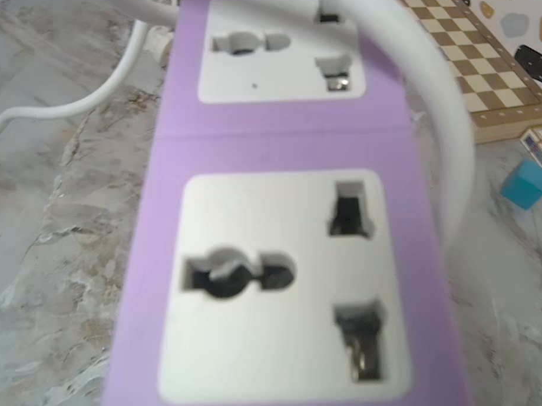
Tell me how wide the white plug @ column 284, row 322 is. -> 34 millimeters
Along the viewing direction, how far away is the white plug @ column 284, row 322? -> 57 millimeters
